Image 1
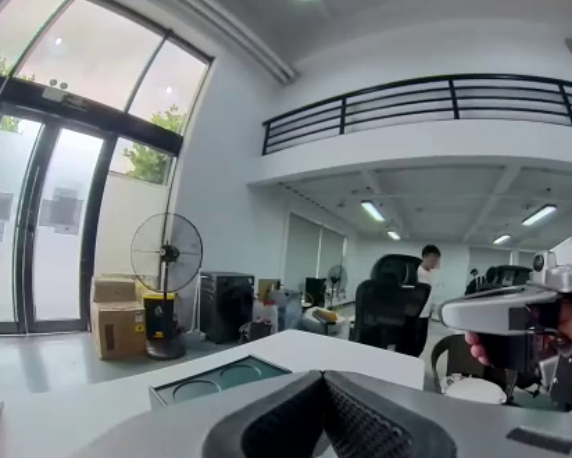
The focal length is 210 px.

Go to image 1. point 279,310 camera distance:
3.7m
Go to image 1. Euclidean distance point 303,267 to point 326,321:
4.1m
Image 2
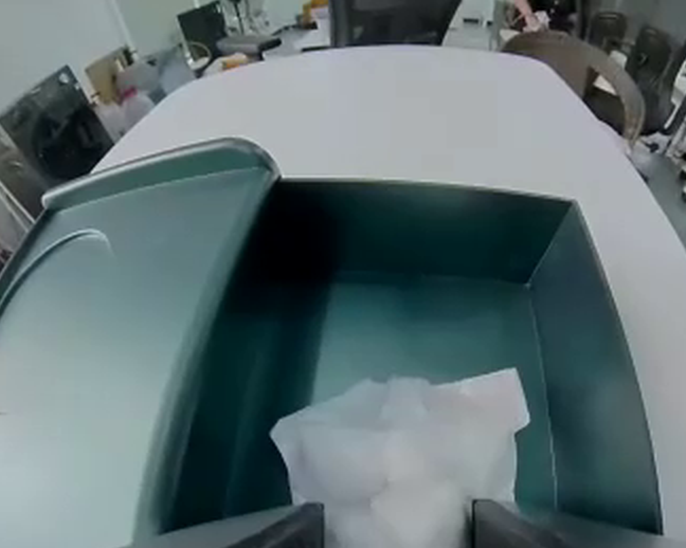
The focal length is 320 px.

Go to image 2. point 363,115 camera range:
0.3m
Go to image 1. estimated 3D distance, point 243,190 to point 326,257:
3.5m
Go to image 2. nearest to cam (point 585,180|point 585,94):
point 585,180
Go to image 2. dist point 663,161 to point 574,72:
0.7m
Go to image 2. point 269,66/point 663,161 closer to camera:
point 269,66
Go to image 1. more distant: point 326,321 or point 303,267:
point 303,267
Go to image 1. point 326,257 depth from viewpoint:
6.2m
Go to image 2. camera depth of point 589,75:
1.0m
